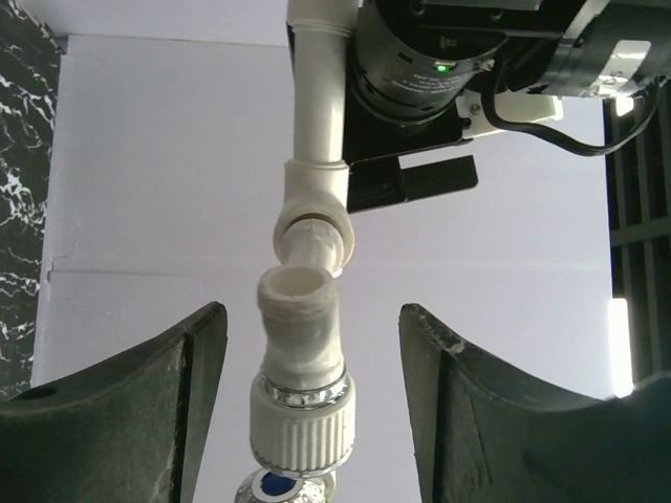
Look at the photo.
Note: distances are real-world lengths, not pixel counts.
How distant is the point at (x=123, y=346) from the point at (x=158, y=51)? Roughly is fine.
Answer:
Around 0.49 meters
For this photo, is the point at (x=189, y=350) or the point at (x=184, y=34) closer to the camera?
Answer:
The point at (x=189, y=350)
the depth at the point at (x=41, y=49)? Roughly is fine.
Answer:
Around 0.66 meters
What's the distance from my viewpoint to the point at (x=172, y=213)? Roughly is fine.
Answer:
Around 0.74 meters
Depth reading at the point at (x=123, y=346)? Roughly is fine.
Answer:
Around 0.70 meters
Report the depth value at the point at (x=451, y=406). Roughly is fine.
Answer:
Around 0.08 meters
